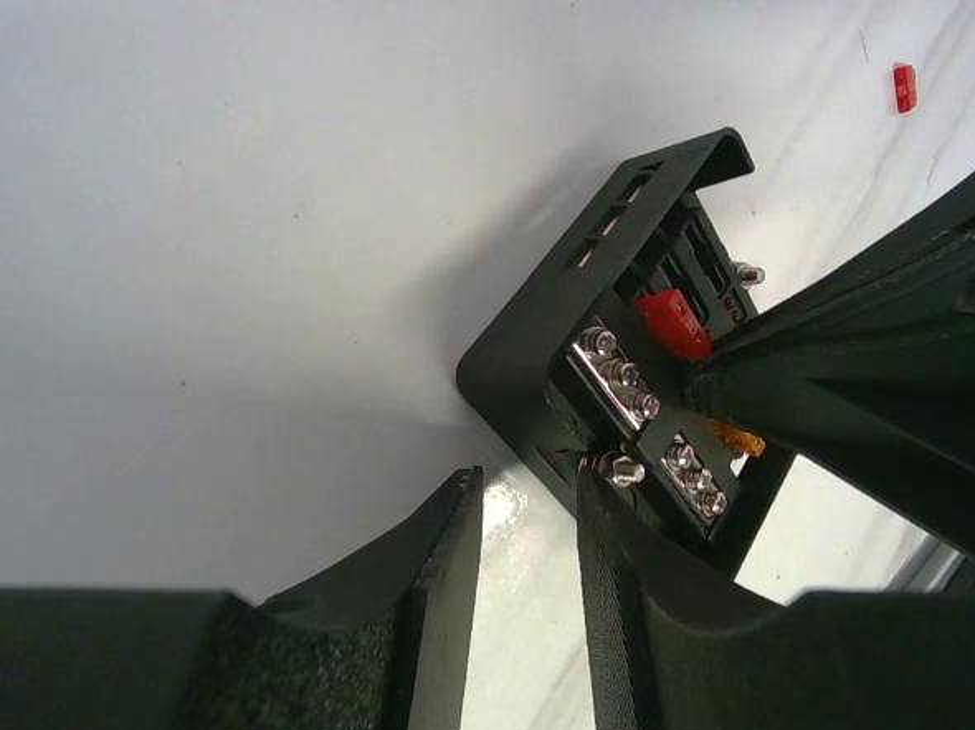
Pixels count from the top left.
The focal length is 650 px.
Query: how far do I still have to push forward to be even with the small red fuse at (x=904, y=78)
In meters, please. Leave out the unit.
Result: 0.197
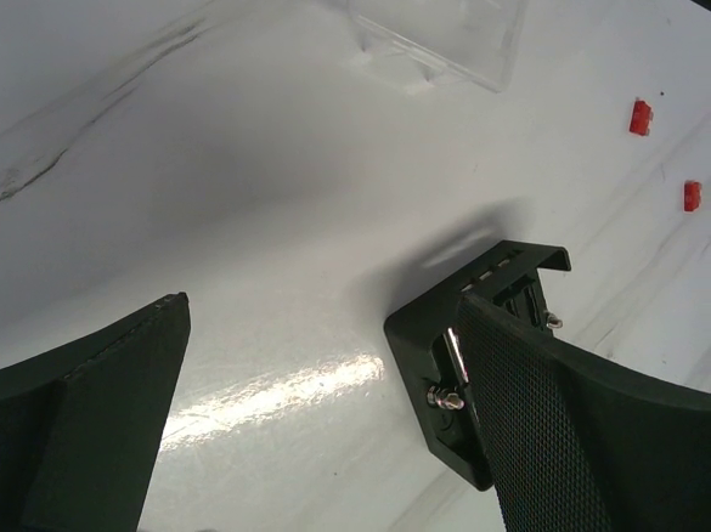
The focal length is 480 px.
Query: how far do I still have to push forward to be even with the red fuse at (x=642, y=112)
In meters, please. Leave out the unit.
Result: 0.160
